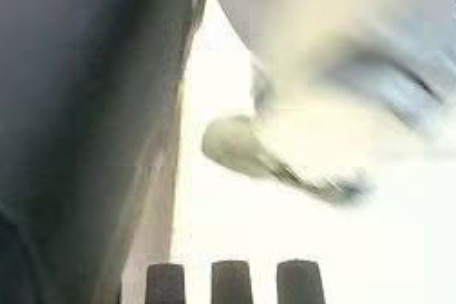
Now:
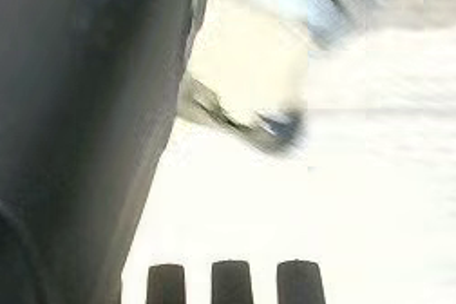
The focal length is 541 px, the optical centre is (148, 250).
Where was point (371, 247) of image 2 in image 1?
[452, 288]
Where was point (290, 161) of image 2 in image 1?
[356, 208]
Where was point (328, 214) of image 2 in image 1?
[402, 258]
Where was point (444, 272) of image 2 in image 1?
out of view
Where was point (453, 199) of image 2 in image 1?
out of view
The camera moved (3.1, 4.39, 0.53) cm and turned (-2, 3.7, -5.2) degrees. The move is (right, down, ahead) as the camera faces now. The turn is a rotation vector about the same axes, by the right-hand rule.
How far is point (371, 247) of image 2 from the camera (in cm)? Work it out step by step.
In image 1: (452, 288)
Lens distortion: small
Corrected for the turn = (452, 288) rotated by (2, -3.7, 5.2) degrees = (403, 293)
Disparity in y = 293 - 247 = 46 px
Pixels from centre = 293 - 250 = 43 px
Depth = (focal length * move down - pixels from centre * move ahead) / disparity = (541 * 4.39 - 43 * 0.53) / 46 = (2374.99 - 22.79) / 46 = 2352.2 / 46 = 51.1 cm
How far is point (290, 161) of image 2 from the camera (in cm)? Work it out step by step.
In image 1: (356, 208)
Lens distortion: small
Corrected for the turn = (356, 208) rotated by (2, -3.7, 5.2) degrees = (321, 207)
Disparity in y = 207 - 161 = 46 px
Pixels from centre = 207 - 250 = -43 px
Depth = (focal length * move down - pixels from centre * move ahead) / disparity = (541 * 4.39 - (-43) * 0.53) / 46 = (2374.99 - (-22.79)) / 46 = 2397.78 / 46 = 52.1 cm
